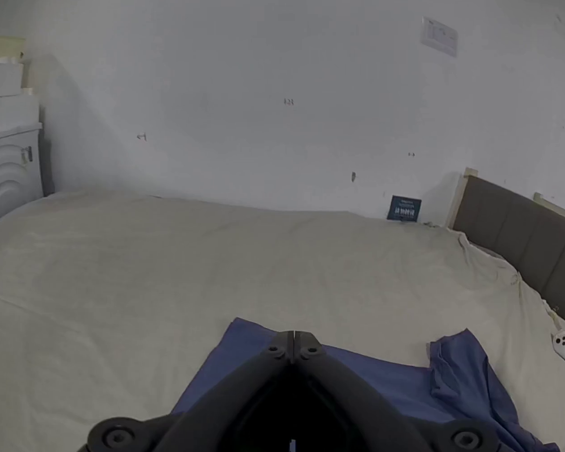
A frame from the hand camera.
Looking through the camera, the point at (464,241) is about 89.2 cm away.
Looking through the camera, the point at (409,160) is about 108.3 cm away.
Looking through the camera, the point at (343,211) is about 115.5 cm away.
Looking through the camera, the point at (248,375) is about 7.5 cm away.
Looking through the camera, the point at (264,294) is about 54.2 cm away.
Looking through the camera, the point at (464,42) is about 83.4 cm away.
